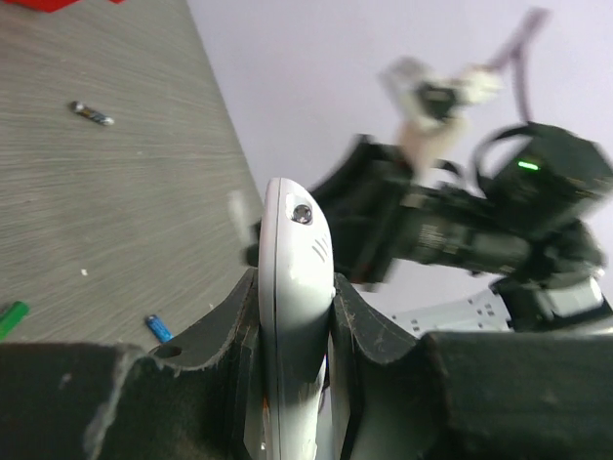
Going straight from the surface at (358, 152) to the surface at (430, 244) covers 3.3 inches.
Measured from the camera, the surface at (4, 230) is 9.5 inches away.
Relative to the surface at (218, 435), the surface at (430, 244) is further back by 8.0 inches.
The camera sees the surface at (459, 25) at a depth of 28.2 inches.
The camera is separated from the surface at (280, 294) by 3.9 inches.
